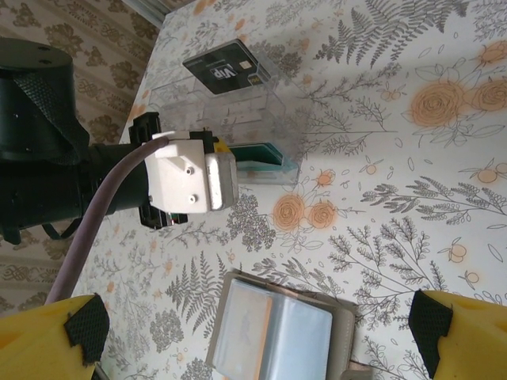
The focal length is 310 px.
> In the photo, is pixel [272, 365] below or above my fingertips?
In the photo, pixel [272, 365] is below the fingertips.
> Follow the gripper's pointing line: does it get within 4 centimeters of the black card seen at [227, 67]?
No.
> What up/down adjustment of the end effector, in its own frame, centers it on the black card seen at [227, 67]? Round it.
Go 2 inches up.
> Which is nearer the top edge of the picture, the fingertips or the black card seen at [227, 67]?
The black card seen at [227, 67] is nearer the top of the picture than the fingertips.
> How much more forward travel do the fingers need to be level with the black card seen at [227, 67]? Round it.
It's 11 inches.
